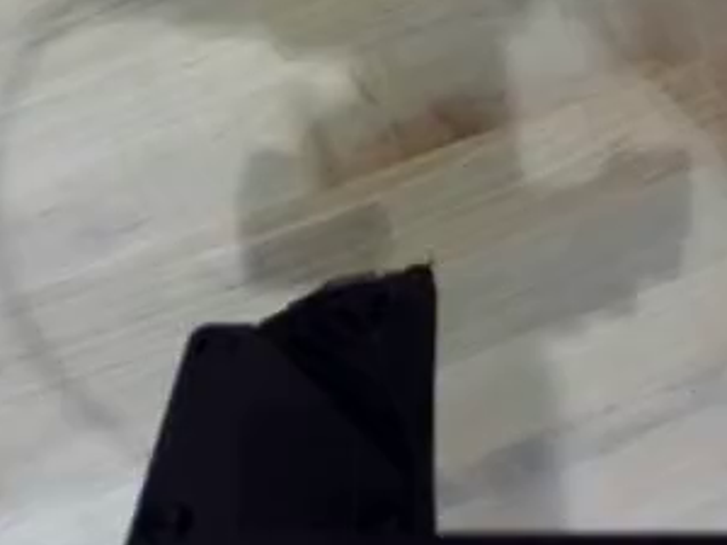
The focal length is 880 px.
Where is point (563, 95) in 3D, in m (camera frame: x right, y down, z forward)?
(0.086, -0.076, 0.369)

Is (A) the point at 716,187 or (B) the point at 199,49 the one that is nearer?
(B) the point at 199,49

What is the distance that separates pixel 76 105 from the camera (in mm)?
359

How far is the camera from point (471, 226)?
378 millimetres

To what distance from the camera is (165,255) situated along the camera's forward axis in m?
0.373

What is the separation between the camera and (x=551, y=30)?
363mm

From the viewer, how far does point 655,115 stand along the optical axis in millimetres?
373

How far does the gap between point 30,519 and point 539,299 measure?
0.776 ft

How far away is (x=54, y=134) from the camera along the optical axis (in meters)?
0.361

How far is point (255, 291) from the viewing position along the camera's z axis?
37.9 cm

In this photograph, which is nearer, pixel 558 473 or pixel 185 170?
pixel 185 170

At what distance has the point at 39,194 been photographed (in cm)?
36.5

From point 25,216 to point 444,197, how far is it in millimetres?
170

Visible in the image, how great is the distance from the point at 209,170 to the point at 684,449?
0.820 ft

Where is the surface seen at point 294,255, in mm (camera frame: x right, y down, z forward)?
(-29, -7, 376)

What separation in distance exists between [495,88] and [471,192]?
45mm

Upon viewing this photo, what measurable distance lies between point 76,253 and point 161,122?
64mm

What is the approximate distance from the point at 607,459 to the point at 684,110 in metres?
0.163

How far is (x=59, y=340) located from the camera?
378mm

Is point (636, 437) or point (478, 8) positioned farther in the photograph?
point (636, 437)

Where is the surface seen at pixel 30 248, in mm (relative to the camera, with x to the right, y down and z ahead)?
(-134, -10, 369)
